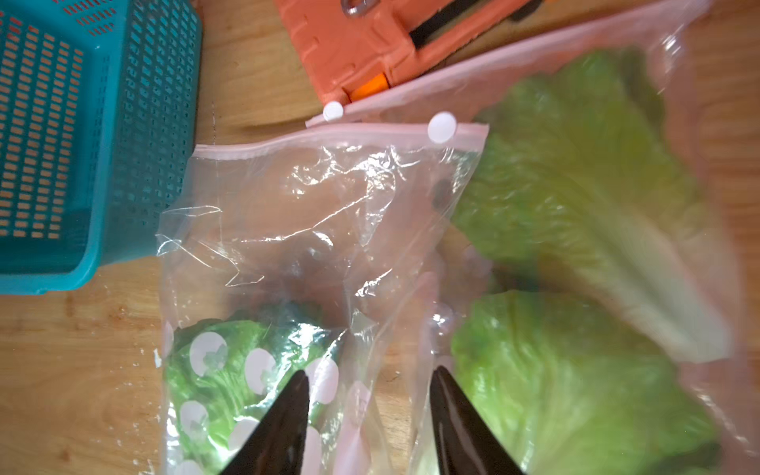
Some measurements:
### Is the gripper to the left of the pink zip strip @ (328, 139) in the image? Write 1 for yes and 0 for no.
0

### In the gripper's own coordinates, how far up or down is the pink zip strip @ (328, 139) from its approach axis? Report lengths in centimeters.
5.5 centimeters up.

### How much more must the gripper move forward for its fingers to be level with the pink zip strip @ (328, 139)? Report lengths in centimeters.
Roughly 15.2 centimeters.

